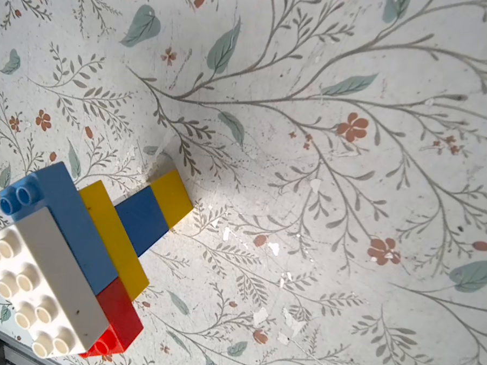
### If I nudge the white lego brick at [29, 258] away from the blue building block at [140, 214], which way does it travel in the photo, right or left?
A) left
B) right
A)

### If the white lego brick at [29, 258] were nudged slightly to the left from the camera's view, would the white lego brick at [29, 258] and the blue building block at [140, 214] end up further apart or closer together?
A) further apart
B) closer together
A)

